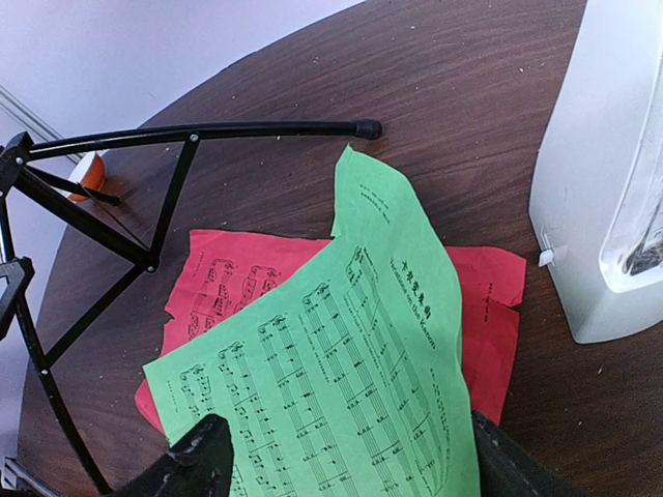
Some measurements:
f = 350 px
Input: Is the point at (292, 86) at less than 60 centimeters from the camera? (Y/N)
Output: Y
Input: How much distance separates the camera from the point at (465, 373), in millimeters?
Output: 182 millimeters
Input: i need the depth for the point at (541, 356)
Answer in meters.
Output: 0.17 meters
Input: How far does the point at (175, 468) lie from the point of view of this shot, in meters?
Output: 0.06 meters
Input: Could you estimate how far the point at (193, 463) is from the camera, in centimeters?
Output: 7 centimeters
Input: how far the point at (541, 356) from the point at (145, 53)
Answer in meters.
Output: 0.74 meters
